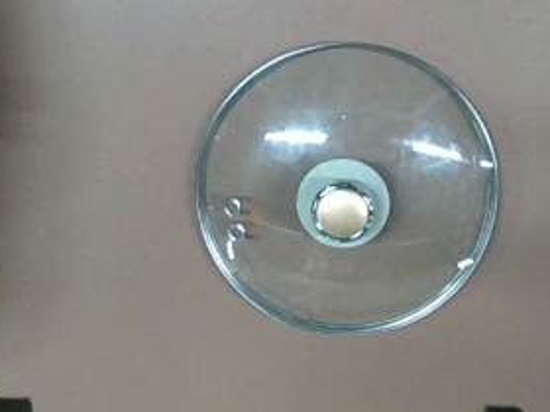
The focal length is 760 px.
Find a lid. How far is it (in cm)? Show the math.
Location: (346, 169)
Endpoints: (197, 188), (497, 188)
Apparent size = 497 - 197 = 300 px
Real size ≈ 24.0 cm
Depth = focal length × real size / apparent size = 760 × 24.0 / 300 = 60.8 cm
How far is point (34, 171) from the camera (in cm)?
62.5
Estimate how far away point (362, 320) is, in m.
0.631
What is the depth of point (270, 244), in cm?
62.3
